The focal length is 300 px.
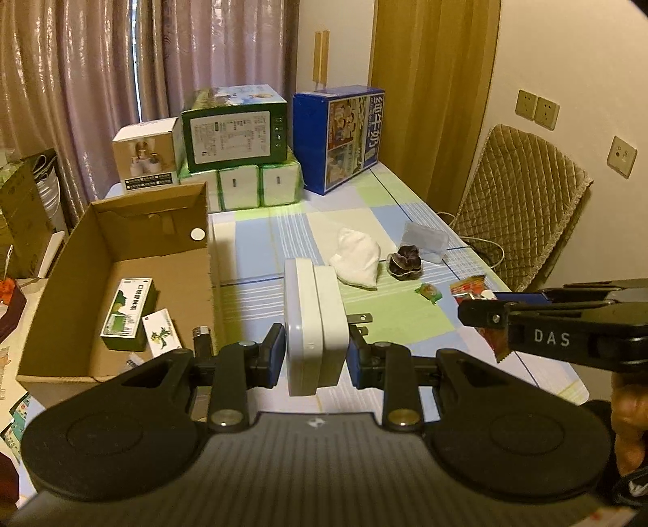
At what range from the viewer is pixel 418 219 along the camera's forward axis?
644 mm

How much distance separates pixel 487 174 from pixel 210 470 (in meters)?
1.125

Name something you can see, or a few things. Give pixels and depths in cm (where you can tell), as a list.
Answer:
- cardboard box (122,259): 47.8 cm
- white plug adapter (314,320): 12.7 cm
- tabletop (365,211): 65.9 cm
- white box (148,158): 53.0 cm
- green box (235,129): 52.8 cm
- dark lighter (201,339)

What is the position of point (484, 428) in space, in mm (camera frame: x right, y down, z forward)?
(36, 37, 50)

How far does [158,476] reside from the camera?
0.125ft

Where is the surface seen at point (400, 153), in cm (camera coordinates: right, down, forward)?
(27.6, -34.1, 93.1)

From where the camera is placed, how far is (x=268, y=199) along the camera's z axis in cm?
63.8

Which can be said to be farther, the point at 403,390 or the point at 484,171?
the point at 484,171

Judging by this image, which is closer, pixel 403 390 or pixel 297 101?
pixel 403 390

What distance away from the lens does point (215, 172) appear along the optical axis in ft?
1.848

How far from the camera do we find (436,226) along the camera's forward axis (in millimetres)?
628

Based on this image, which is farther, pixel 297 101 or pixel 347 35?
pixel 347 35

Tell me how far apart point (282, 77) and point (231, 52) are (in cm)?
30.7

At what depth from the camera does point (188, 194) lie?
0.448 m

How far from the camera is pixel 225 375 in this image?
0.080m

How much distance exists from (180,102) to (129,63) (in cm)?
36.8

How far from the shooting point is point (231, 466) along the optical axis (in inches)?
1.76

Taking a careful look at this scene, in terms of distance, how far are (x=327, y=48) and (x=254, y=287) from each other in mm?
981
